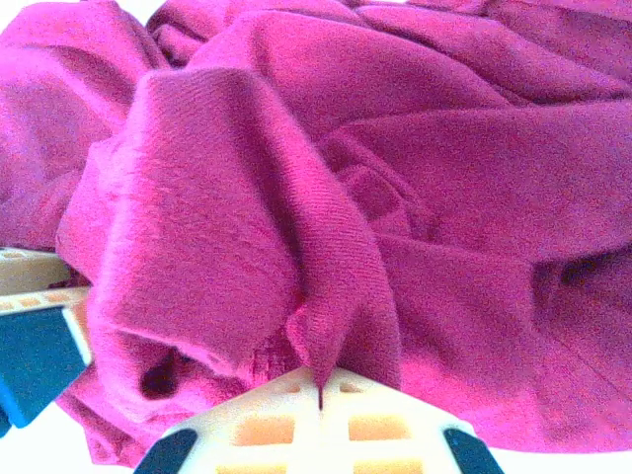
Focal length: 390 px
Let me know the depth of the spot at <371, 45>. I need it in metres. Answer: approximately 0.170 m
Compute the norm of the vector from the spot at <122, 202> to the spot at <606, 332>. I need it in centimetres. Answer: approximately 17.0 cm
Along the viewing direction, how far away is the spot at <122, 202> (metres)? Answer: approximately 0.076 m
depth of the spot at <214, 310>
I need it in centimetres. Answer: approximately 8.1 cm
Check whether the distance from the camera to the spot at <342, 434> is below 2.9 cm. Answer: no
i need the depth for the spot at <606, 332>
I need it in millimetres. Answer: approximately 147 mm
